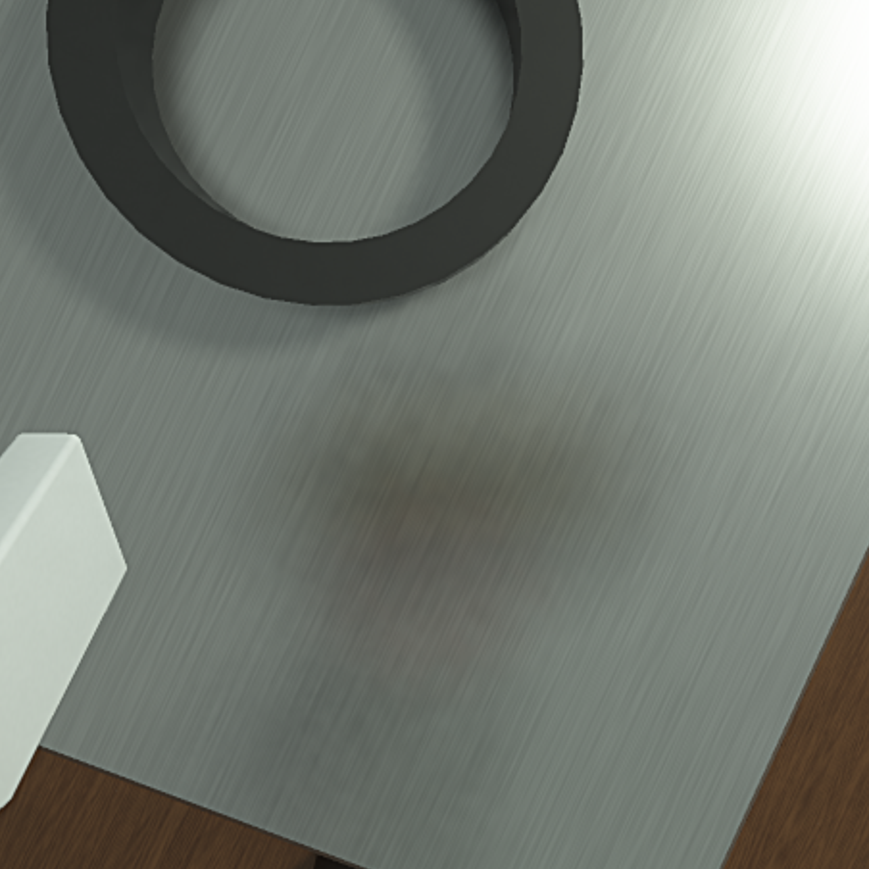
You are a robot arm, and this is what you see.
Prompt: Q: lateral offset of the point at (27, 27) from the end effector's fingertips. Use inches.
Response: 4.5in left

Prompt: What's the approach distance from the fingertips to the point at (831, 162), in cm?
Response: 13.4cm

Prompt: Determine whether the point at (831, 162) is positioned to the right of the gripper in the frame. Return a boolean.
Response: true

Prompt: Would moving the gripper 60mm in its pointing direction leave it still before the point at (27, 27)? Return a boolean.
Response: true

